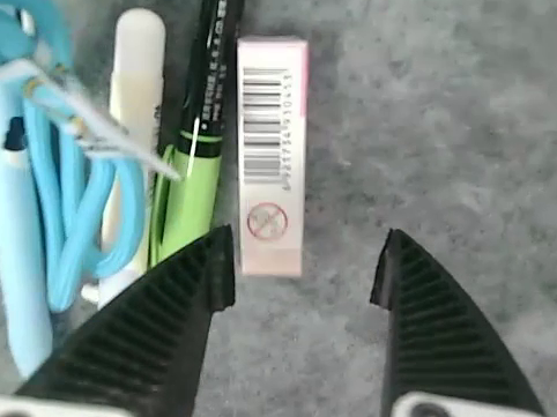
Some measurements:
In camera terms, the target is the small pink-white box at 270,157: what left/right, up/down and forward/back move should the green pen at 201,117 make to get there?
right by 17 millimeters, down by 10 millimeters, forward by 0 millimeters
Would the gripper, opening to 40 millimeters, be too small for the small pink-white box at 270,157? True or false?
false
